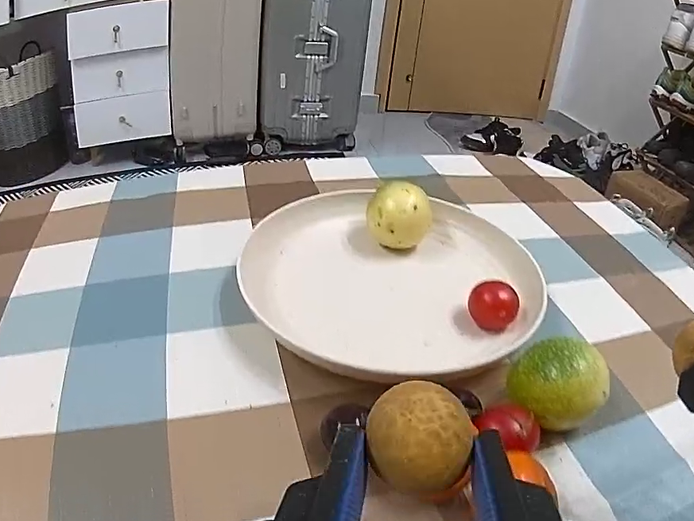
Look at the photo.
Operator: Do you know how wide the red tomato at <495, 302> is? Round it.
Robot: 4 cm
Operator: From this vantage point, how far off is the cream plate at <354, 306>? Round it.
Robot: 40 cm
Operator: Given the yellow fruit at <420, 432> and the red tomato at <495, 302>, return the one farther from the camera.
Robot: the red tomato
